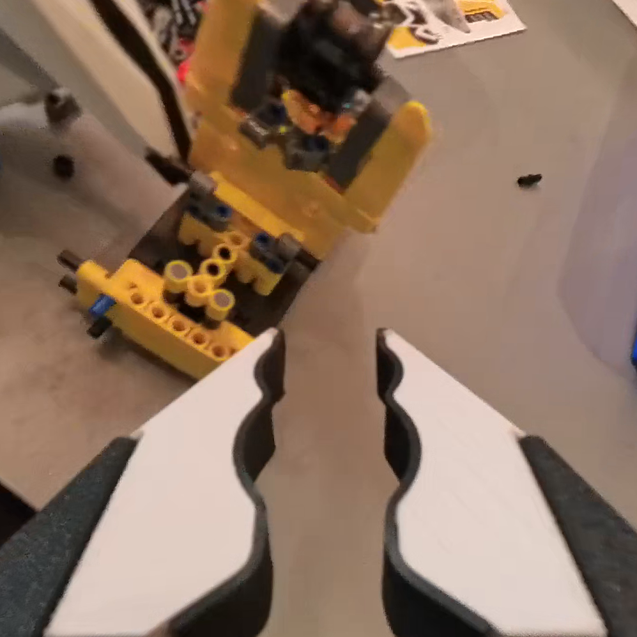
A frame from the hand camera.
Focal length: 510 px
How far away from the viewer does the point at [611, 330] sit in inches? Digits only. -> 12.1
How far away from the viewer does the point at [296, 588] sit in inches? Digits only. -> 7.4
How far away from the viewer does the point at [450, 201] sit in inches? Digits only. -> 11.7
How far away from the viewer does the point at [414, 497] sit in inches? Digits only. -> 3.1
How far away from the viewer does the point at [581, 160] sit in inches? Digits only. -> 14.1
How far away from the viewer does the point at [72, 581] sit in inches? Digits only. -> 2.6
